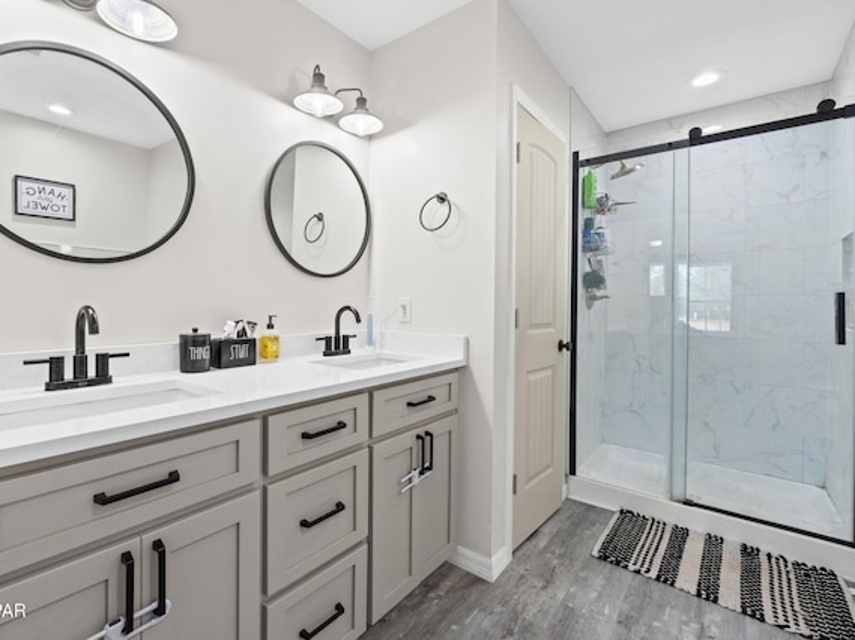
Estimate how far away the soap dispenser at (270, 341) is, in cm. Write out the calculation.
Endpoints: (268, 315), (268, 362)
True span: about 19.8 cm
Span in the image = 362 - 315 = 47 px
Focal length: about 440 px
Distance from the camera = focal length * true span / span in the image = 440 * 19.8 / 47 = 185.4 cm
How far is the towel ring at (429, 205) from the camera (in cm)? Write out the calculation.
Endpoints: (436, 193), (436, 232)
True span: about 18.4 cm
Span in the image = 232 - 193 = 39 px
Distance from the camera = focal length * true span / span in the image = 440 * 18.4 / 39 = 207.6 cm
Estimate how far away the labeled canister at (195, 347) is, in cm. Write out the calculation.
Endpoints: (195, 327), (195, 373)
True span: about 16.3 cm
Span in the image = 373 - 327 = 46 px
Distance from the camera = focal length * true span / span in the image = 440 * 16.3 / 46 = 155.9 cm
